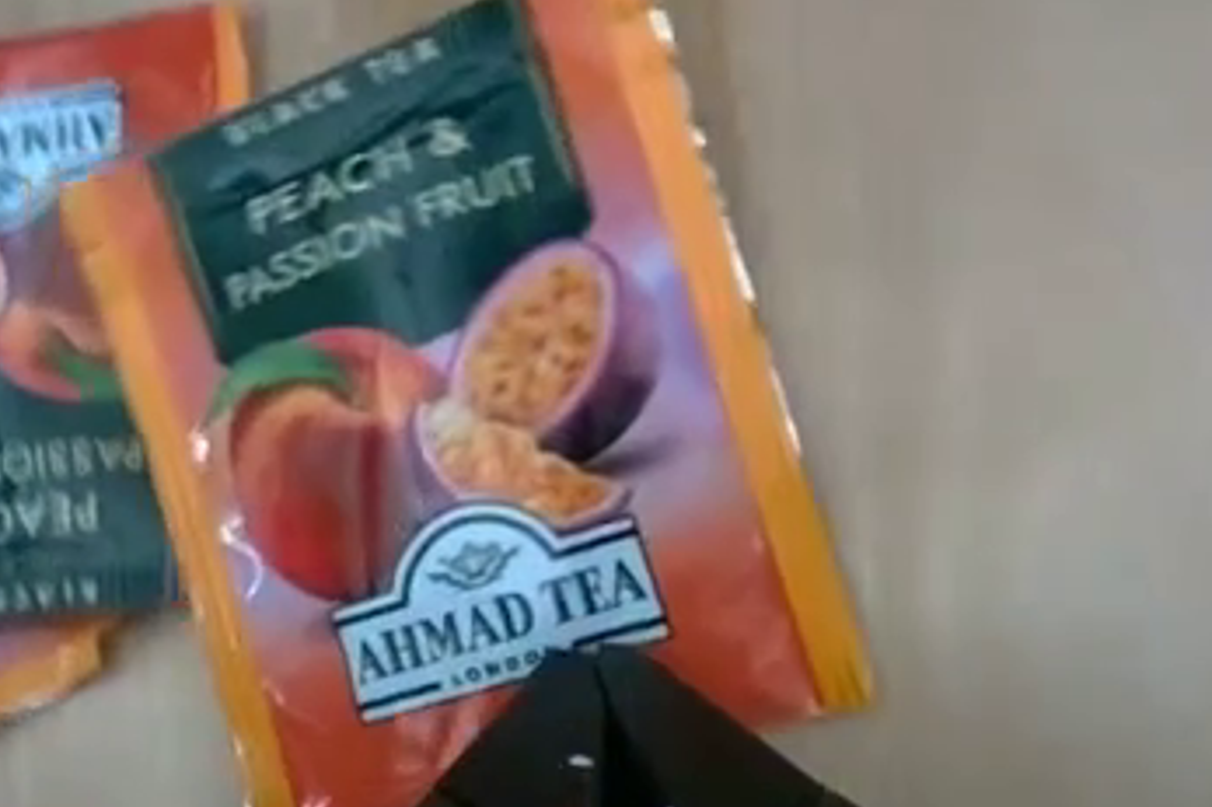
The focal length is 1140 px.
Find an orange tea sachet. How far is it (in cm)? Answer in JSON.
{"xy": [413, 270], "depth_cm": 11.8}
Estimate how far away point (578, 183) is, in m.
0.116
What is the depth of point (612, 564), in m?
0.113
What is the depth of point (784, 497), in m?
0.110
